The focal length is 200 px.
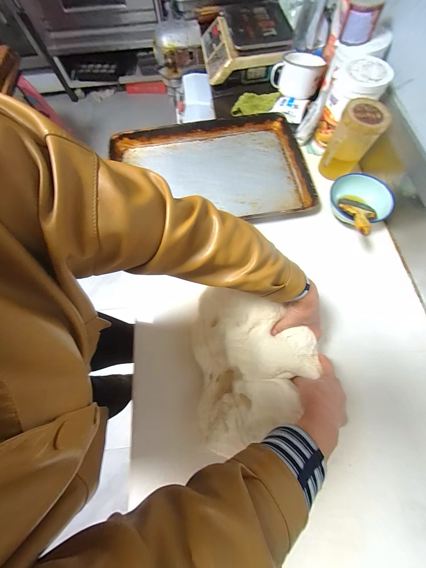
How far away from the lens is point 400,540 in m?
0.355

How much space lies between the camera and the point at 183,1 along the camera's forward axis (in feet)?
3.317

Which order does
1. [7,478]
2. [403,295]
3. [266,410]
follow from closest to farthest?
1. [7,478]
2. [266,410]
3. [403,295]

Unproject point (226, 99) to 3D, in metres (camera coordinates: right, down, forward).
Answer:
(0.056, -0.762, 0.815)

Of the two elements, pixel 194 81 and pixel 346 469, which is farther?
pixel 194 81

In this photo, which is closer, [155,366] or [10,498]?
[10,498]

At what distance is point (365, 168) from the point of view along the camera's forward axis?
24.38 inches

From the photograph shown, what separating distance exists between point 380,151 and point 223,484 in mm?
842

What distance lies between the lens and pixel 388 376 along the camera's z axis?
1.529ft

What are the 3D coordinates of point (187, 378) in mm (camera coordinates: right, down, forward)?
(-62, 224, 468)

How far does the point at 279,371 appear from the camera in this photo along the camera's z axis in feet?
1.172

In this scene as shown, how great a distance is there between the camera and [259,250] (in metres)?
0.248

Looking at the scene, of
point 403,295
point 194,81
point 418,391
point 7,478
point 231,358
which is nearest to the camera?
point 7,478

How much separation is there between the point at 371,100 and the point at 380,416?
2.534 ft

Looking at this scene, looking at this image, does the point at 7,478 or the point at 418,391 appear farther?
the point at 418,391

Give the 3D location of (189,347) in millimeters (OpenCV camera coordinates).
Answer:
(-57, 155, 480)

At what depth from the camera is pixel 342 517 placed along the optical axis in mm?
370

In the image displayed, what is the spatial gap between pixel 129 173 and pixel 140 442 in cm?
48.8

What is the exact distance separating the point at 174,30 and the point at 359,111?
136.2 centimetres

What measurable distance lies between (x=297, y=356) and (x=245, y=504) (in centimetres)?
24.4

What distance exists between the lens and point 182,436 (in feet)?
1.336

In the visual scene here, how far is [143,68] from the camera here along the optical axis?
6.214ft

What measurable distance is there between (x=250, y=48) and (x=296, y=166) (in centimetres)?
49.7
